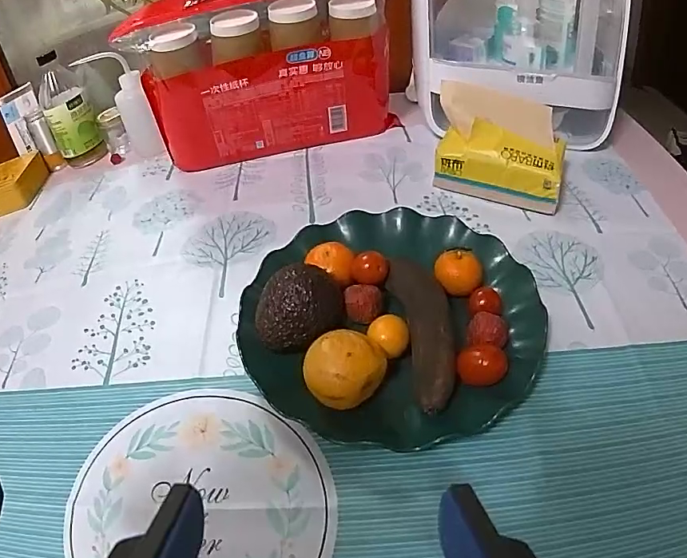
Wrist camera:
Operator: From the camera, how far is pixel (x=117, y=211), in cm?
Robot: That's 56 centimeters.
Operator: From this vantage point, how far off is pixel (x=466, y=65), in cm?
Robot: 51 centimeters or so.
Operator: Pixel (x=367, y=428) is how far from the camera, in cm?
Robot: Maybe 31 centimeters.
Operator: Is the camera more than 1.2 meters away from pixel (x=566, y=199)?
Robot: no
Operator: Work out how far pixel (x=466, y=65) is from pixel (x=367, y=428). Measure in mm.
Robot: Roughly 416 millimeters.
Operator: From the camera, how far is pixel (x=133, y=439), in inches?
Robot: 13 inches from the camera.
